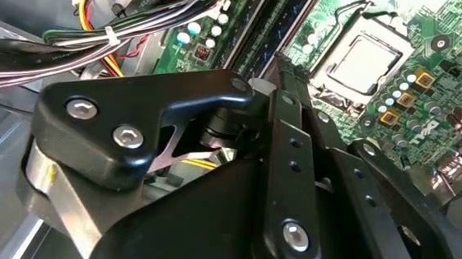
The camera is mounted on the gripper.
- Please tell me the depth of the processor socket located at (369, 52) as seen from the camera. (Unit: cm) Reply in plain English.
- From the viewpoint of this photo, the processor socket located at (369, 52) is 20.8 cm away.
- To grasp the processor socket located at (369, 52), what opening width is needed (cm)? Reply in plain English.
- The real width of the processor socket located at (369, 52) is roughly 6.3 cm.
